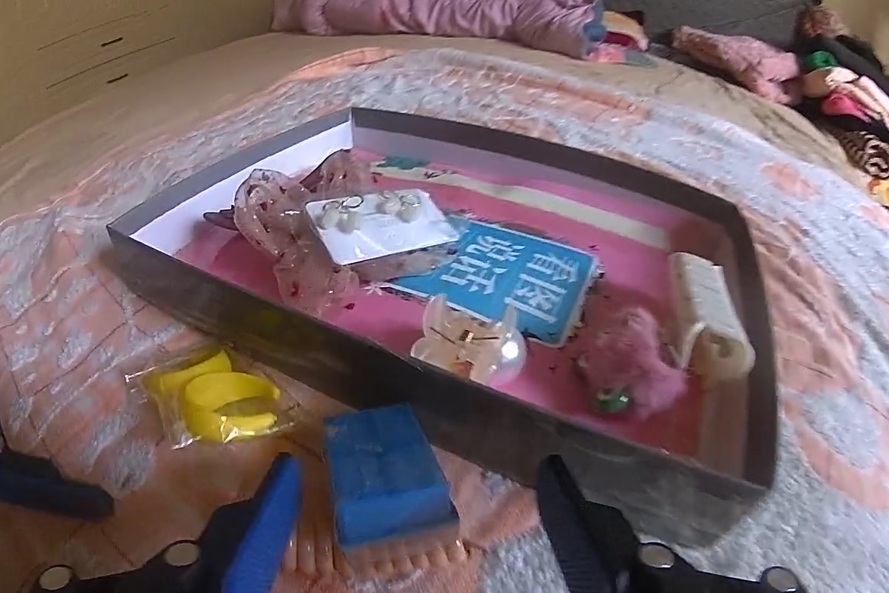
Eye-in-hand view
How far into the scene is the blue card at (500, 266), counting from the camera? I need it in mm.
Depth: 227 mm.
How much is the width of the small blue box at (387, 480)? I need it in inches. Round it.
I'd say 1 in.
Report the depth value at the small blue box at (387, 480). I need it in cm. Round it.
The camera is 12 cm from the small blue box at (387, 480).
